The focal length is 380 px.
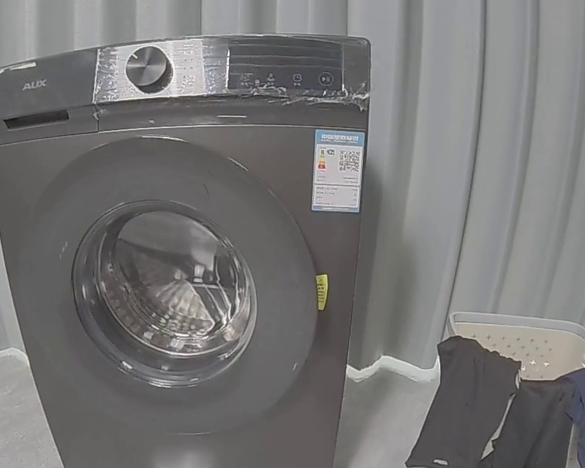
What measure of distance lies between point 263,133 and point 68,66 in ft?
1.006

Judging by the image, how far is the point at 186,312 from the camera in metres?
0.626

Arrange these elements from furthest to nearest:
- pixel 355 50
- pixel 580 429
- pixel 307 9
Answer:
pixel 307 9, pixel 580 429, pixel 355 50

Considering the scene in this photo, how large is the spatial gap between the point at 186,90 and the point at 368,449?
0.871 meters

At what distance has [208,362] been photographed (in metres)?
0.603

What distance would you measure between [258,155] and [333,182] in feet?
0.358

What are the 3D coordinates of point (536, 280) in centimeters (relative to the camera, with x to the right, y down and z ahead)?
(81.9, 12.5, 115.1)

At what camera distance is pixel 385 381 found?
1165mm

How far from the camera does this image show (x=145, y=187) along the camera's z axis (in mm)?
509

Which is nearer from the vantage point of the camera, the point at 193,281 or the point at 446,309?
the point at 193,281

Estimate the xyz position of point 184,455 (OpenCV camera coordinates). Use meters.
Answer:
(-0.208, 0.417, 0.626)

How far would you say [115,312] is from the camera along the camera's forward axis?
0.654 meters

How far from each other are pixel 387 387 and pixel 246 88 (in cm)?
99.4

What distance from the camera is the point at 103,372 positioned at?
0.576 meters

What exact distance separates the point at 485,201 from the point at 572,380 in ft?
2.128

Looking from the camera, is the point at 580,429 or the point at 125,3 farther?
the point at 125,3

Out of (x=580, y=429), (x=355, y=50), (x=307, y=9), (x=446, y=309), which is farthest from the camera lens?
(x=446, y=309)

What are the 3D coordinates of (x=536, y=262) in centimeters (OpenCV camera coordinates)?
(80.9, 6.4, 114.6)

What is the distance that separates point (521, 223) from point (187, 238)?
1.091 m

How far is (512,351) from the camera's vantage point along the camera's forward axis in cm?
84.8

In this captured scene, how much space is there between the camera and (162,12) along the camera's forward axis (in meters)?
0.947

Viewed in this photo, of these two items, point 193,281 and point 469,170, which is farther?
point 469,170

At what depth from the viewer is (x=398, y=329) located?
1.227 metres
